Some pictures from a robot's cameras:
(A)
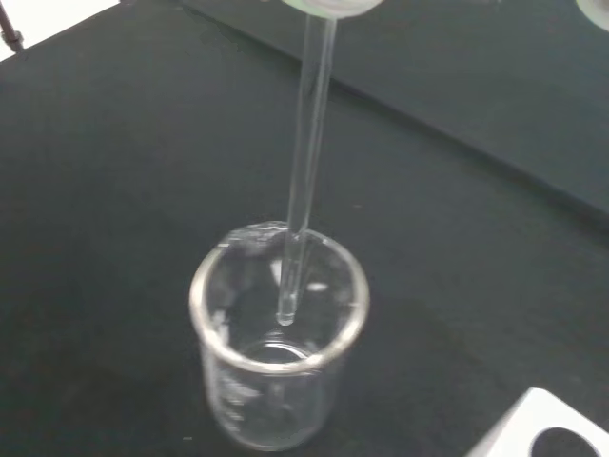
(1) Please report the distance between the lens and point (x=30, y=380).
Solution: Estimated at 297mm.
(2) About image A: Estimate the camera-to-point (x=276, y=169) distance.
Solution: About 407mm from the camera.
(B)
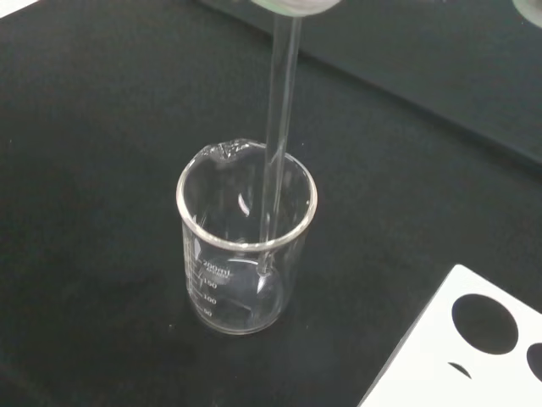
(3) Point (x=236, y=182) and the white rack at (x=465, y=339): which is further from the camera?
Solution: Point (x=236, y=182), I'd say.
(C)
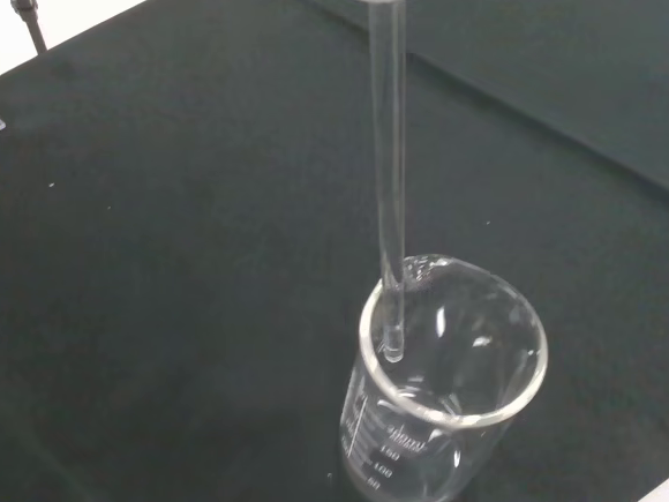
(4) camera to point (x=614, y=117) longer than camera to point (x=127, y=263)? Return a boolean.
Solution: true
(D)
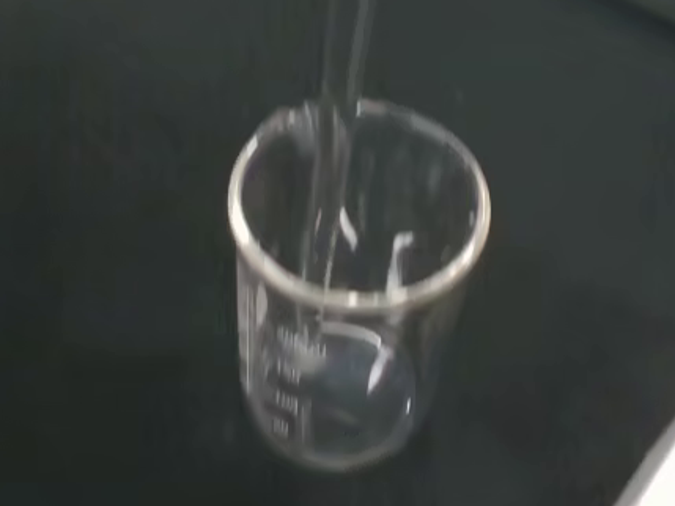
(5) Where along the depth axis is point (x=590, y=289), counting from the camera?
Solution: Close to 361mm.
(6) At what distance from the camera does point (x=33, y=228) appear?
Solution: 357mm or so.
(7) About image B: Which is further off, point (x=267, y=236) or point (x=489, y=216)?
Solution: Point (x=489, y=216) is further away.
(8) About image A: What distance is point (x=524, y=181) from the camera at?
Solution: 420mm, roughly.
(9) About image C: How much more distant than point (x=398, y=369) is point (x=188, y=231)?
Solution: by 95mm
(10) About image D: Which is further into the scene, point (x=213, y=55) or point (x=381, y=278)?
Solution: Point (x=213, y=55) is the more distant one.
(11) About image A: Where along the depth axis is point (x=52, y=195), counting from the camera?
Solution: It's 376mm away.
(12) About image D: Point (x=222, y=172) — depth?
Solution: The camera is 382mm from point (x=222, y=172).
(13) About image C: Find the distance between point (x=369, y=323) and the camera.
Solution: Point (x=369, y=323) sits about 252mm away.
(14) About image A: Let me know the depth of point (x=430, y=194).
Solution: About 404mm.
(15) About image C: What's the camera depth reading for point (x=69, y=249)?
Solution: 381mm from the camera.
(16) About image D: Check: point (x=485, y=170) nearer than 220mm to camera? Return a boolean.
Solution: false
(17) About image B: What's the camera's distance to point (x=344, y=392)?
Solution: Point (x=344, y=392) sits about 291mm away.
